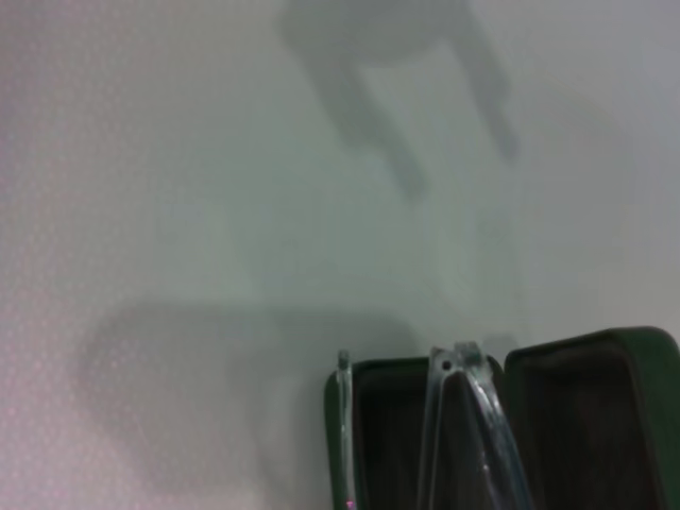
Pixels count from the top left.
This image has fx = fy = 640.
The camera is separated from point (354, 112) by 23 centimeters.
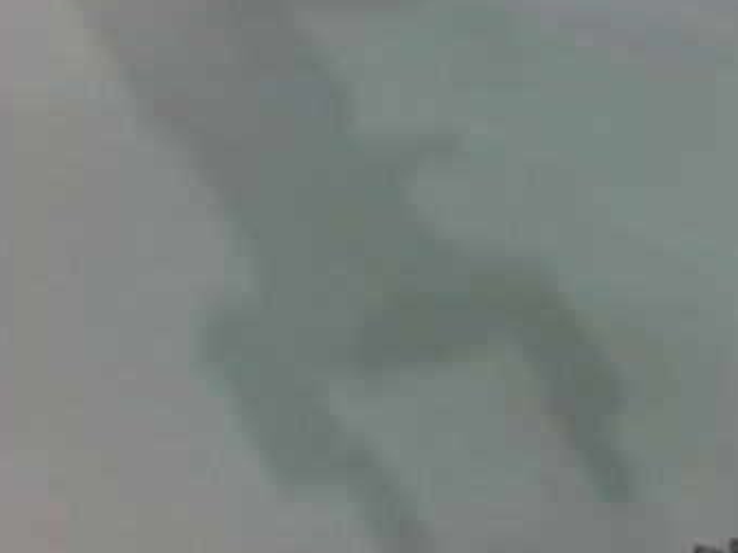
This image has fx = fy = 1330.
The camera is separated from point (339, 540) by 29 centimeters.
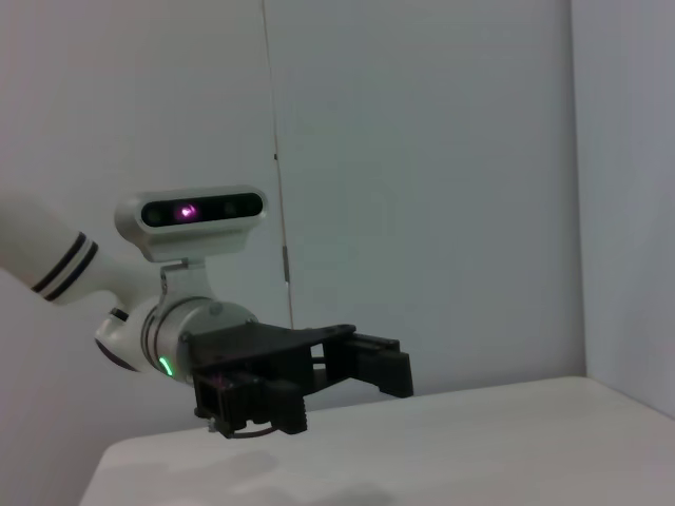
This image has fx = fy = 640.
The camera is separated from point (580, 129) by 76 centimeters.
